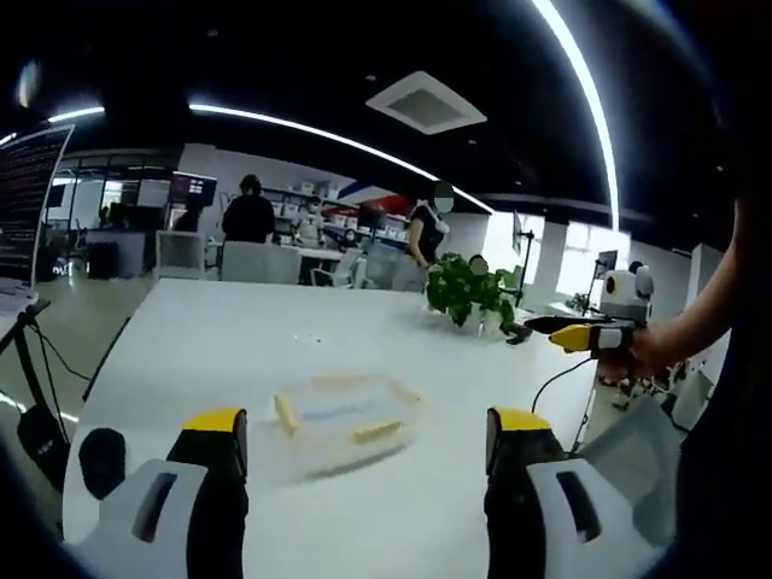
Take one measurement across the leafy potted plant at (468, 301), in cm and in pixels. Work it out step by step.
Actual size ≈ 21.5 cm
Endpoints: (460, 326), (479, 271)
Apparent size = √((479 - 460)² + (326 - 271)²) = 58 px
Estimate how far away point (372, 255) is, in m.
2.824
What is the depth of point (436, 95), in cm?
187.9
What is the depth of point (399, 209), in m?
6.082
